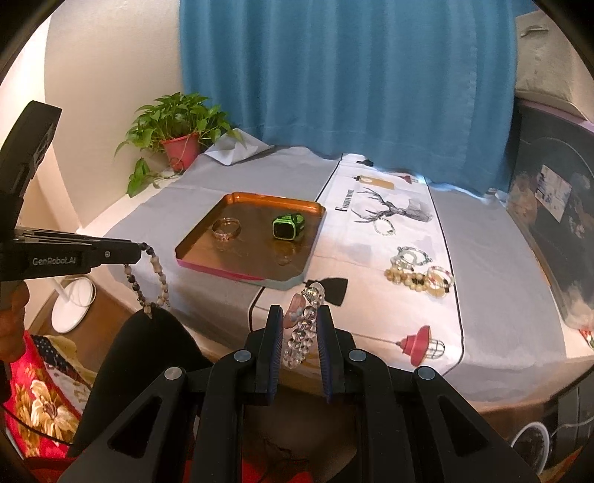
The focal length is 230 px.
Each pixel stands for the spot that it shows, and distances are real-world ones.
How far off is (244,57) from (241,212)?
0.607m

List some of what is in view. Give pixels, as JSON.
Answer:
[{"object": "clear bead bracelet", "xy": [303, 327]}, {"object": "dark bead bracelet", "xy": [149, 277]}]

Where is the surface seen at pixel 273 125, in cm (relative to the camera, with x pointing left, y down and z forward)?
(9.1, -46.7, 75.7)

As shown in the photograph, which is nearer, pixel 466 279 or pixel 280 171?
pixel 466 279

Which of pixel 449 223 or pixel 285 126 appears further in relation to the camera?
pixel 285 126

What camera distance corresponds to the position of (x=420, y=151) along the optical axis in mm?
625

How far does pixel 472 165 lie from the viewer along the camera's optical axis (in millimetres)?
570

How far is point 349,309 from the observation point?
1.041ft

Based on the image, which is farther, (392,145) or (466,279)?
(392,145)

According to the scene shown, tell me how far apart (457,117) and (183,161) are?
2.996 ft

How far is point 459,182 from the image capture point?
626 mm

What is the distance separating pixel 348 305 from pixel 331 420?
0.561m

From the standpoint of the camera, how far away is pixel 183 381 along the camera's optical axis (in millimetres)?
59

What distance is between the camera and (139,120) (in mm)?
519

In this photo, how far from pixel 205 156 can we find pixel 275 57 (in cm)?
44.2

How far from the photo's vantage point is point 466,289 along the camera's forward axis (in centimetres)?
33.2

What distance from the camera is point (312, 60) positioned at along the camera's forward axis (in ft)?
1.918

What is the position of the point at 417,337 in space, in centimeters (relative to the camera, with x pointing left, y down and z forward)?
(-16.7, 12.1, 27.2)
